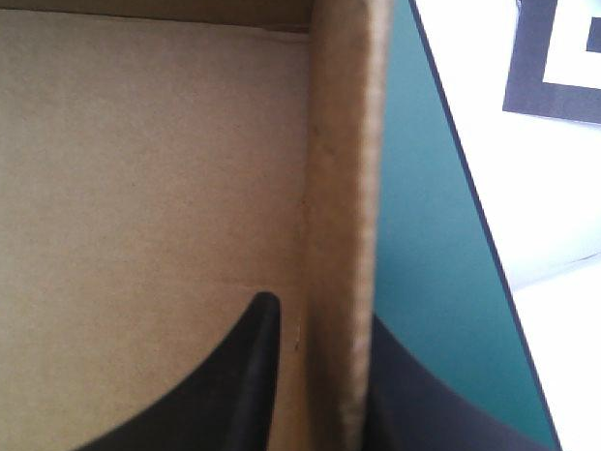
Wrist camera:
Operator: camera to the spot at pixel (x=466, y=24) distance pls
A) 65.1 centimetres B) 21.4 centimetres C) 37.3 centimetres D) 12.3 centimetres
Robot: B
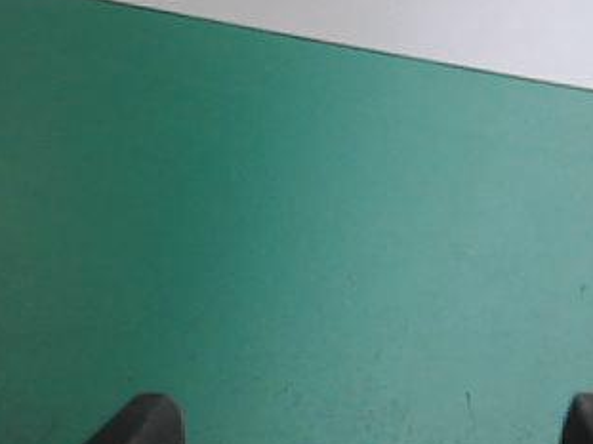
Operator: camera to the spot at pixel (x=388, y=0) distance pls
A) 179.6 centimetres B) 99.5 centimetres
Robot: B
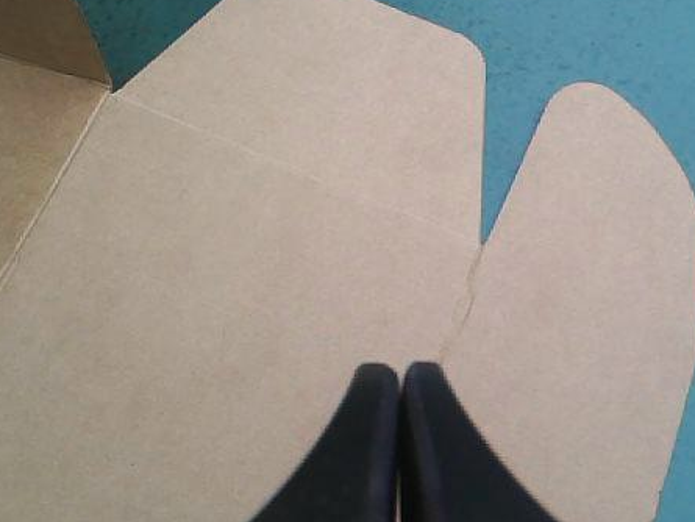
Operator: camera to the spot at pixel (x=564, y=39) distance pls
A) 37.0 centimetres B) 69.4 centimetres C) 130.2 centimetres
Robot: A
